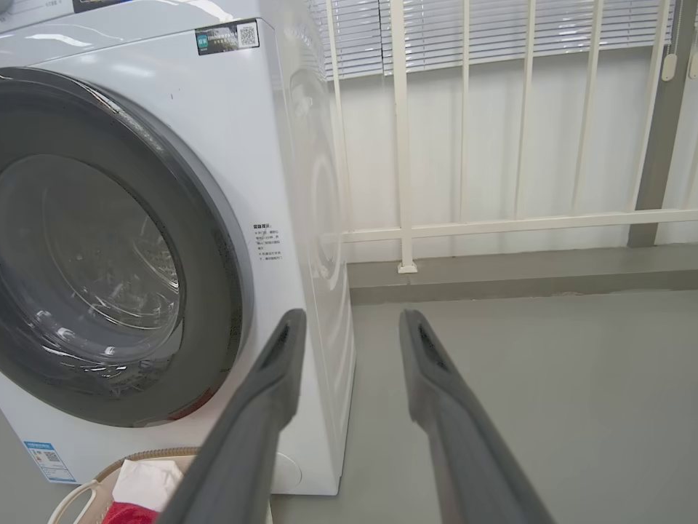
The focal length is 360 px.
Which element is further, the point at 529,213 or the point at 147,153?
the point at 529,213

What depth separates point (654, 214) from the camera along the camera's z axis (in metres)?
1.362

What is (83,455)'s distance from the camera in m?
0.630

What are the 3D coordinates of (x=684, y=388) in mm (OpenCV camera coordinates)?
(800, 299, 813)

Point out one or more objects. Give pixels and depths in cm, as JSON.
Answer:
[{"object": "white railing", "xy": [532, 223], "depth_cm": 140.3}]

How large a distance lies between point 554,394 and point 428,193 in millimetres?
911

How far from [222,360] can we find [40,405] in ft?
1.392

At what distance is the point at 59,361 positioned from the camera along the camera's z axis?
53.1 centimetres

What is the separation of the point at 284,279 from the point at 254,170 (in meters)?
0.141

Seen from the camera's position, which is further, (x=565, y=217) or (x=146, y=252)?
(x=565, y=217)

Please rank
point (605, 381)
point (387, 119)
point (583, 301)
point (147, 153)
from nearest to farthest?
1. point (147, 153)
2. point (605, 381)
3. point (583, 301)
4. point (387, 119)

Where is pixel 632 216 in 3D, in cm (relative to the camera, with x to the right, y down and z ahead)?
(109.0, -17.5, 138.1)

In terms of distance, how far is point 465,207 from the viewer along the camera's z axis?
1.475 m

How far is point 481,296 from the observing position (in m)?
1.364

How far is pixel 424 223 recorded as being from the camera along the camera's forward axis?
154.2cm

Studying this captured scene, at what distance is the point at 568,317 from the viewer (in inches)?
46.09

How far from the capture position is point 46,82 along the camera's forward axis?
36.9cm

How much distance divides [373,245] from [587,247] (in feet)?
3.023
